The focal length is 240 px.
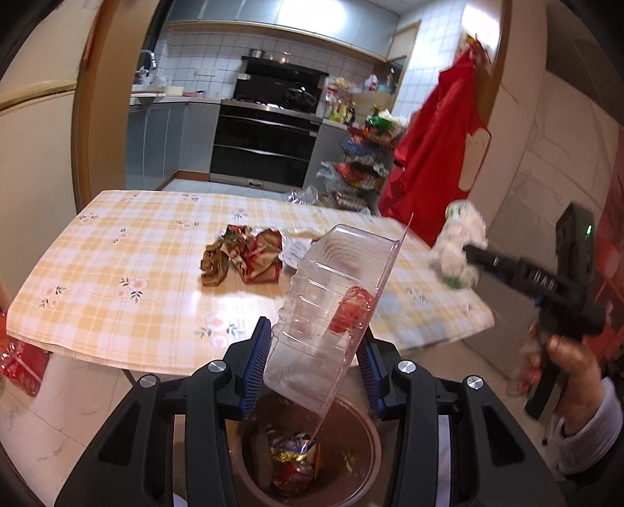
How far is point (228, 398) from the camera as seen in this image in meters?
0.064

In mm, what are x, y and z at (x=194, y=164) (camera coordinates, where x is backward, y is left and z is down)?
(-1904, 1072, -869)

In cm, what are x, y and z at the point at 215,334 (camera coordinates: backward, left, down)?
(-32.8, 14.2, 11.3)

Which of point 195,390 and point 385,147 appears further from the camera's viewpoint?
point 385,147

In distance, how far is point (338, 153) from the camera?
200.8cm

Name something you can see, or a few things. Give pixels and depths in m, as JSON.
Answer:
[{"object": "brown bin", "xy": [362, 460], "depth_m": 0.327}]

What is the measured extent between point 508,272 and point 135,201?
823 millimetres

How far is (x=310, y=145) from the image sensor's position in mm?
1981

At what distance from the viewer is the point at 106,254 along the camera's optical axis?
365 mm

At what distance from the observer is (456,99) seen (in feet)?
2.111

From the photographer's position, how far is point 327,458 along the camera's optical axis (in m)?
0.422

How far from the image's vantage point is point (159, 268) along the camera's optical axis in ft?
1.285

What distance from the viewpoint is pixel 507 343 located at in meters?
0.948

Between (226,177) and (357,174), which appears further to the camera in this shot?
(226,177)

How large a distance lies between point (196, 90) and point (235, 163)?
3.558 ft

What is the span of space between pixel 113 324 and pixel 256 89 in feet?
8.042

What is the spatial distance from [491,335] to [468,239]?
1292mm

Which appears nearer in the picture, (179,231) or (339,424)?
(339,424)
